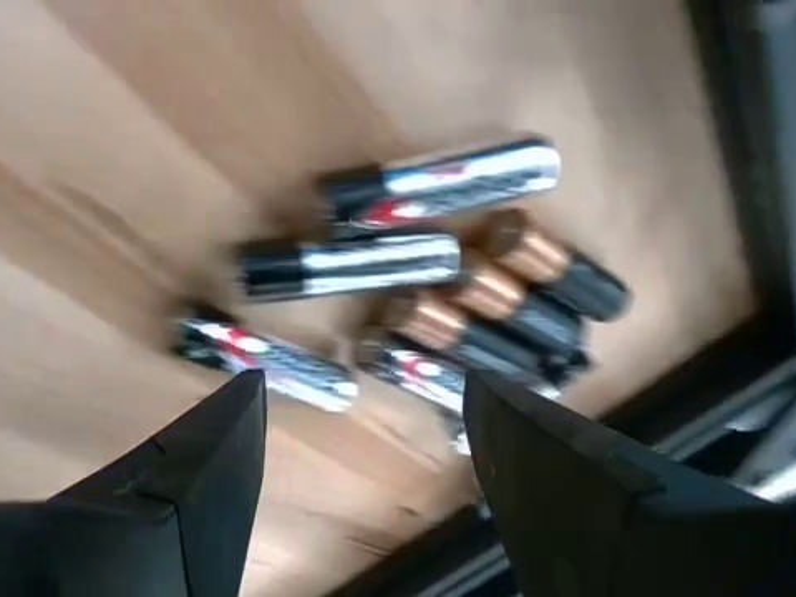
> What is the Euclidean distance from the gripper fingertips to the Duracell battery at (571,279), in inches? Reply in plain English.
The fingertips are 2.5 inches from the Duracell battery at (571,279).
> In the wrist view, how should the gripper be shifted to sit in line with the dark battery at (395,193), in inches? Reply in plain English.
0.2 inches right and 1.5 inches up, then it's aligned.
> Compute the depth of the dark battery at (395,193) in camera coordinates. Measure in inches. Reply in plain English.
Roughly 4.4 inches.
